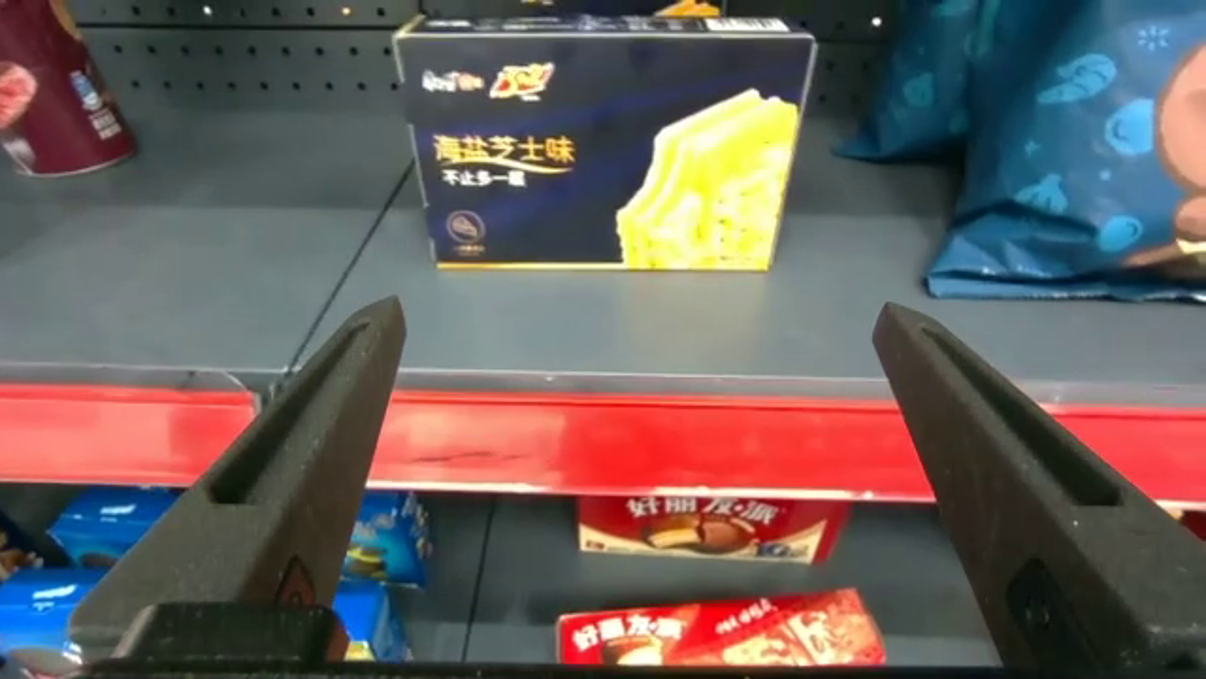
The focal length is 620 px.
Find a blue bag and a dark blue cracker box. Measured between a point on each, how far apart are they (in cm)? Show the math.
Blue bag: at (1082, 200), depth ~ 25.8 cm
Dark blue cracker box: at (605, 125), depth ~ 26.2 cm
Offset across the image ~ 20.3 cm
Depth offset = 26.2 - 25.8 = 0.4 cm
Total distance = sqrt(offset across the image**2 + depth offset**2) = sqrt(20.3**2 + 0.4**2) = 20.3 cm
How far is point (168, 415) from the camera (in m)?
0.25
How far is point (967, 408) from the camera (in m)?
0.10
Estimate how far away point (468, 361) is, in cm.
24.8
